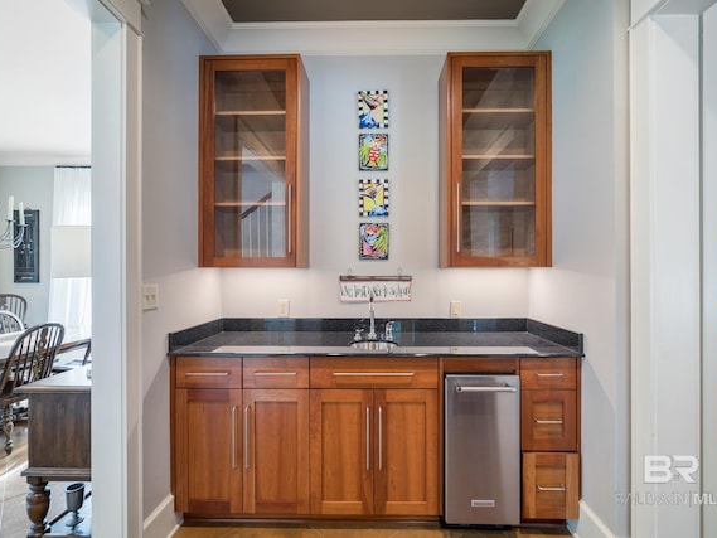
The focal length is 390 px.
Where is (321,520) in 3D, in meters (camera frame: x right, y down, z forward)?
(-0.20, 1.36, 2.10)

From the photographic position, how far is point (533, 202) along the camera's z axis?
2.25 meters

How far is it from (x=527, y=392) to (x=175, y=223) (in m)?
2.02

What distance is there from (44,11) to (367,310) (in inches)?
104

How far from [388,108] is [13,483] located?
353cm

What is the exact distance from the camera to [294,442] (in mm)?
2019

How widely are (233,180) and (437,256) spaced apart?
4.55 ft

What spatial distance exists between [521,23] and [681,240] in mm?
1737

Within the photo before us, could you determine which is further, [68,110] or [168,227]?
[68,110]

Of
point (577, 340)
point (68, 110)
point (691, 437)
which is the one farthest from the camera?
point (68, 110)

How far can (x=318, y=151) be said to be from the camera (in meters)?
2.63

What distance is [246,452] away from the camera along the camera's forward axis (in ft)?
6.62

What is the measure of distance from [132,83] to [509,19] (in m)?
2.25

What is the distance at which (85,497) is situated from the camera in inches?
84.7

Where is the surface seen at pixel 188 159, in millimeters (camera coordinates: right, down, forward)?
(-950, -613, 2189)

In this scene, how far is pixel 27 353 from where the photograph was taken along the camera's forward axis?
9.86 ft

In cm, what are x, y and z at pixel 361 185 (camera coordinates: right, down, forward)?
(2, -56, 262)

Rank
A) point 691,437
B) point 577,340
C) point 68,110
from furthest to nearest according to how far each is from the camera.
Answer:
point 68,110 → point 577,340 → point 691,437

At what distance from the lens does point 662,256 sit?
156cm

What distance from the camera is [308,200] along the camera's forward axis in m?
2.59

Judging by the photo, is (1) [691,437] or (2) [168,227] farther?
(2) [168,227]

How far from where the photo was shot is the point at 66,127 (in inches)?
166

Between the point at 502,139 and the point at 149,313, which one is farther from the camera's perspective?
the point at 502,139
